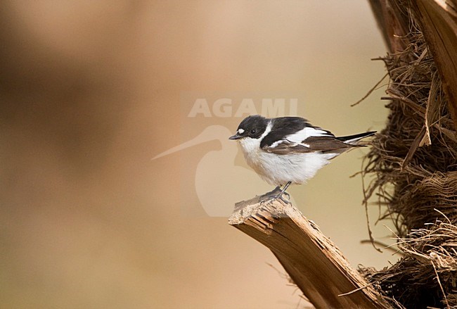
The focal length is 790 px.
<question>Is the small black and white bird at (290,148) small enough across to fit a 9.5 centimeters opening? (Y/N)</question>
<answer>Y</answer>
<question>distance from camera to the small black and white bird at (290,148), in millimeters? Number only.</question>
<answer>558</answer>
